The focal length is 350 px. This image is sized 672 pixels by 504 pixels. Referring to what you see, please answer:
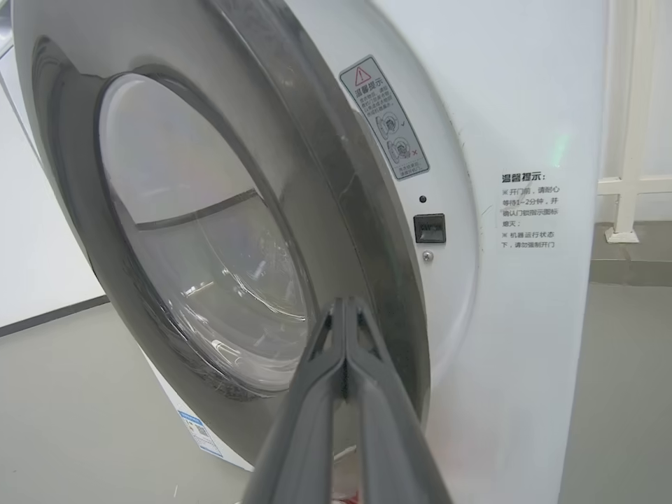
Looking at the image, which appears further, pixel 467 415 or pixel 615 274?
pixel 615 274

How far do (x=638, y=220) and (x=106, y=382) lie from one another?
1627 millimetres

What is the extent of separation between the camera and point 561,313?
0.222 metres

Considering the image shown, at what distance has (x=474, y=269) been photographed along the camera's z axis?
0.249 metres

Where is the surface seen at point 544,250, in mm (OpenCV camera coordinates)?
(129, -1, 210)

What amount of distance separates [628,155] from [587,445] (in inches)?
28.99

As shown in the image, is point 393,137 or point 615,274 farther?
point 615,274

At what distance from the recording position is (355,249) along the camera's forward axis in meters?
0.142

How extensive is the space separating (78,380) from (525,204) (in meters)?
1.302

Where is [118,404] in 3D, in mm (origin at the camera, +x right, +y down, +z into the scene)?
(-585, 412, 900)

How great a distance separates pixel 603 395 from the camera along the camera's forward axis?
60.9cm

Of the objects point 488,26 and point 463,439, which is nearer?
point 488,26

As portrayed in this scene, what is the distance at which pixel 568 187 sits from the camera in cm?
19.0

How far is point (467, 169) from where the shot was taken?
0.214m

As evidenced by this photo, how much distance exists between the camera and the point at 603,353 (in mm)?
693

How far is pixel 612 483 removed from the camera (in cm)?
48.0

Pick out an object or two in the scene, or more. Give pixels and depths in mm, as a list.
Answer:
- warning sticker (386,119): 239 mm
